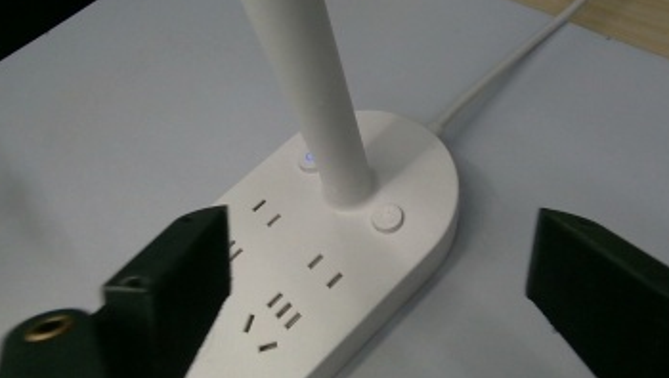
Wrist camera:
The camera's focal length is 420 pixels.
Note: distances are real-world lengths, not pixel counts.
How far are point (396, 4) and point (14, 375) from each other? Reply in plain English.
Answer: The 3D distance between point (396, 4) and point (14, 375) comes to 31.4 centimetres.
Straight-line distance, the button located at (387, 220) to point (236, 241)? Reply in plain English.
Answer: A string stretched from the button located at (387, 220) to point (236, 241) would measure 7.3 centimetres.
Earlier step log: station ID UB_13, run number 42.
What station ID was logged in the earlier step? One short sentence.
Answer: The station ID was UB_13.
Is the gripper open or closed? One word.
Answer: Open
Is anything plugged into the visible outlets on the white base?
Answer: No, they're empty
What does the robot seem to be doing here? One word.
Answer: Pressing
